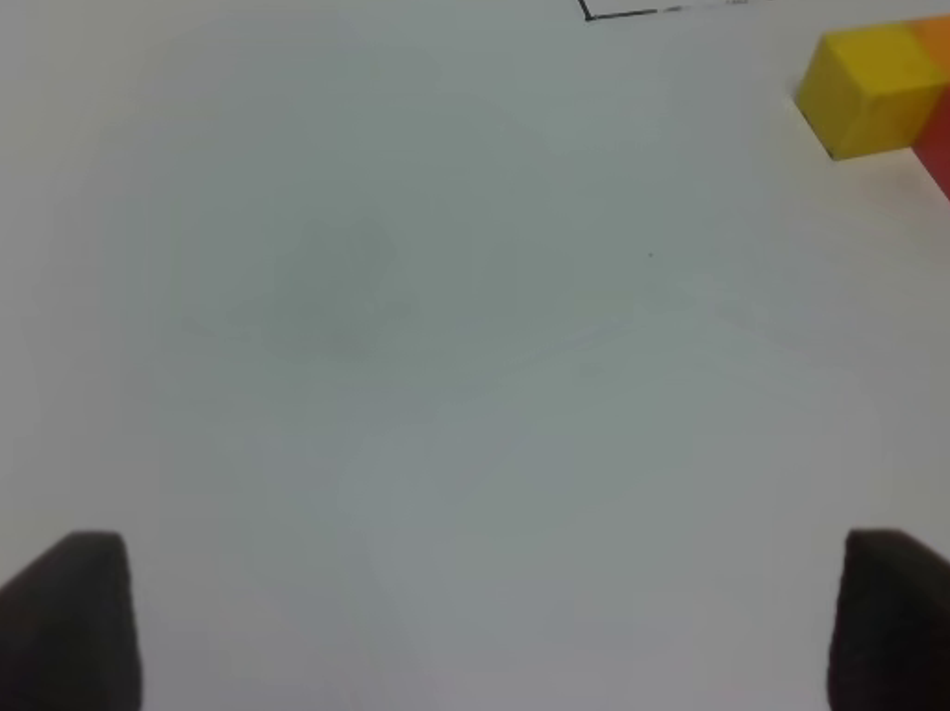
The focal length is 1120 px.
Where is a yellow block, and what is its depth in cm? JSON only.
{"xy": [873, 84], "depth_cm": 46.1}
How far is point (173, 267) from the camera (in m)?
0.438
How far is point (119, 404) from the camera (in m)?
0.402
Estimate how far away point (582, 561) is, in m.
0.373
